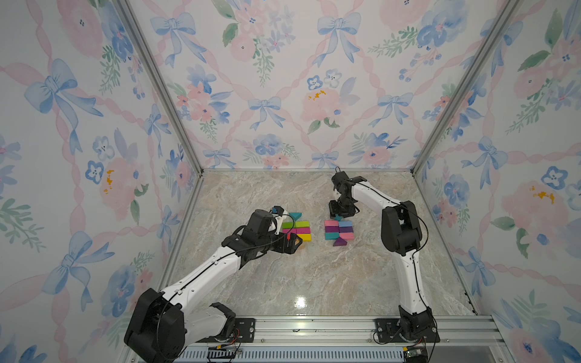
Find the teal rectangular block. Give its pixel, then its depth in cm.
(328, 236), 98.6 cm
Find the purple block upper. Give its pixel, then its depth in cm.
(329, 229), 99.8 cm
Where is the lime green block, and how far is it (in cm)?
(300, 224), 101.5 cm
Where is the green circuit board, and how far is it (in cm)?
(417, 352), 74.4 cm
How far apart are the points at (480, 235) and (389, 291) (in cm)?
39.3
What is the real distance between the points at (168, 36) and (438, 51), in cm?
96.0
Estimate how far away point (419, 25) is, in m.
0.763
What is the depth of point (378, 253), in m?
0.935
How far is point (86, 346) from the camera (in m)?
0.595
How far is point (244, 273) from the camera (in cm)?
87.9
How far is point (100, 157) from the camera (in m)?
0.615
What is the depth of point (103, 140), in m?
0.630
